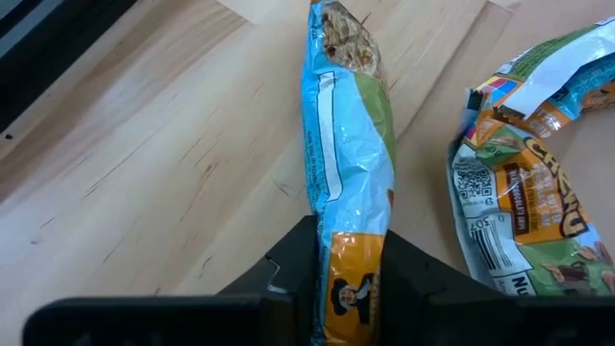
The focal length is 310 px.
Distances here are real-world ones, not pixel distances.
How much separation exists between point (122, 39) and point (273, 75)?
68 mm

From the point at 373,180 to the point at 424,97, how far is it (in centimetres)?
5.5

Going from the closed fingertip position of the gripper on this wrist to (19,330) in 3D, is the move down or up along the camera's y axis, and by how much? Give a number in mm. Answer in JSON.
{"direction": "down", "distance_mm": 33}

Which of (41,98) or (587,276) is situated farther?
(41,98)

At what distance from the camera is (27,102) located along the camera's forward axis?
4.90 inches

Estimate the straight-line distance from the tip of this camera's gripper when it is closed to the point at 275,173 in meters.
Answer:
0.031

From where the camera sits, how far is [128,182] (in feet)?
0.384

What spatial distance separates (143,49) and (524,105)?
14.6cm

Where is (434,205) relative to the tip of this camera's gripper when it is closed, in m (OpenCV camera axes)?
(0.035, -0.009, 0.003)

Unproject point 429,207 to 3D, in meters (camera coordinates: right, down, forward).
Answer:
(0.043, 0.011, 0.112)

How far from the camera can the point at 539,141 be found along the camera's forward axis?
97 millimetres

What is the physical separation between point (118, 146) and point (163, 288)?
2.26 inches

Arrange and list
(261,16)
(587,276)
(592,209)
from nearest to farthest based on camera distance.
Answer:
(587,276) → (592,209) → (261,16)

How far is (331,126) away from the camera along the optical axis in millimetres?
94

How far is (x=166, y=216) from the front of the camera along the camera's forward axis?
0.373ft

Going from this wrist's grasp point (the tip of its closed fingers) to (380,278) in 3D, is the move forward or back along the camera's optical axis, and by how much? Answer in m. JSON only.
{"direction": "back", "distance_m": 0.032}

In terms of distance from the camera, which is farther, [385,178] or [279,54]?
[279,54]

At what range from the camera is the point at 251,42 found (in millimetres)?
130

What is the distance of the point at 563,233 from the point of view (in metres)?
0.091

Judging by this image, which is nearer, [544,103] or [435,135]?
[544,103]

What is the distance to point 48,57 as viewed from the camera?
124mm

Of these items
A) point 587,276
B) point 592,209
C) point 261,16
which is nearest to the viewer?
point 587,276

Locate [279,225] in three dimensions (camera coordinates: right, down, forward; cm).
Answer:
(-1.1, 1.8, 11.2)

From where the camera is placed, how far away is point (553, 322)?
0.116 feet

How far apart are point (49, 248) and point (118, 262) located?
27 millimetres

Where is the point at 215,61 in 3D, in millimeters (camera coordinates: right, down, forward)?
(-39, -48, 128)

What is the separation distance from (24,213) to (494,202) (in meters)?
0.164
